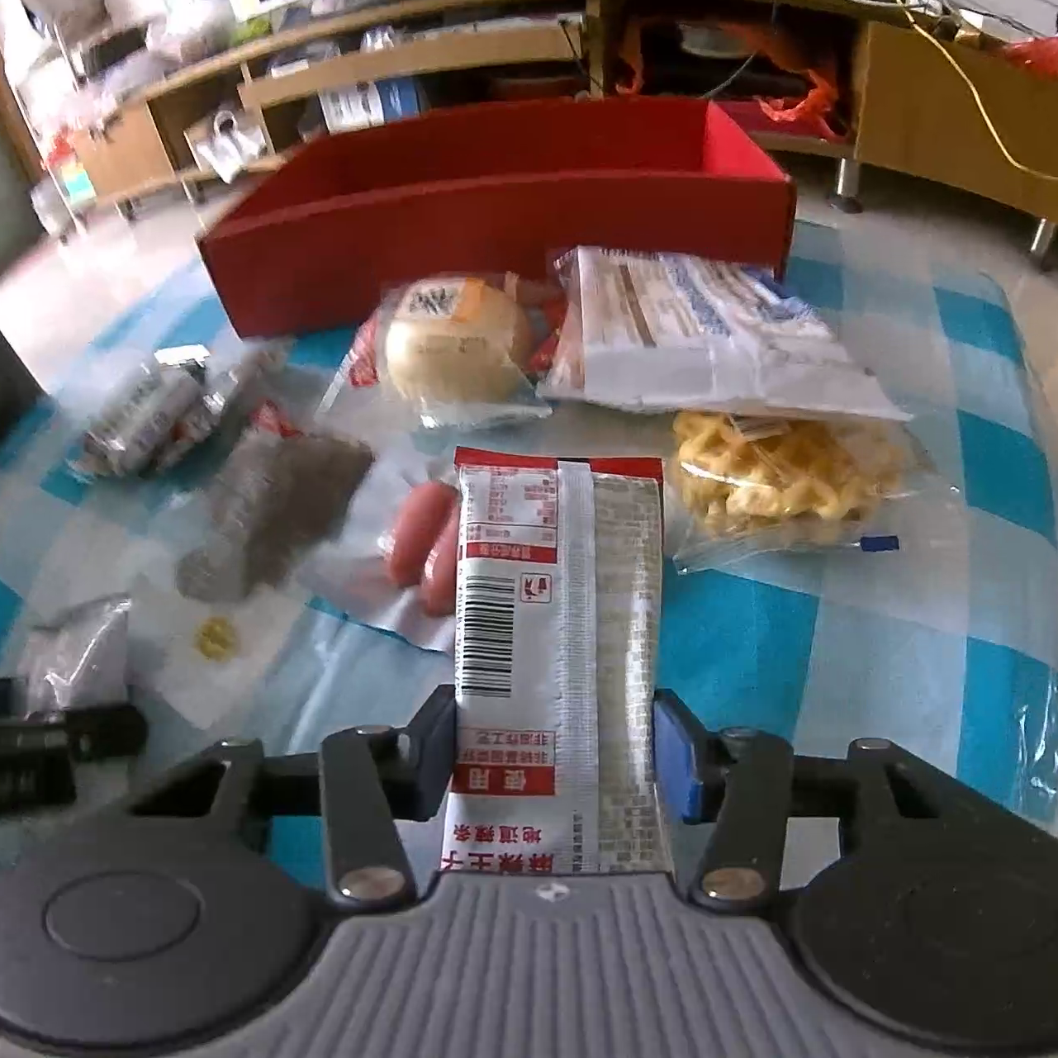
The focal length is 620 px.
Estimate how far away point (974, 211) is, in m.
0.847
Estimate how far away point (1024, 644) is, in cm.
17.0
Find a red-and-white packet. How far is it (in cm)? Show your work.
Position in the image: (557, 616)
Edges: (455, 659), (654, 666)
Size in the image = sqrt((654 - 455)**2 + (666 - 659)**2) = 199 px
True size ~ 4.2 cm
Distance = focal length * true size / size in the image = 620 * 4.2 / 199 = 13.1 cm
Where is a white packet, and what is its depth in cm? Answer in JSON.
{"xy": [658, 333], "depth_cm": 16.3}
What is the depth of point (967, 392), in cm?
23.2
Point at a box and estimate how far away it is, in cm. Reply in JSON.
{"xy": [484, 187], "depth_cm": 23.2}
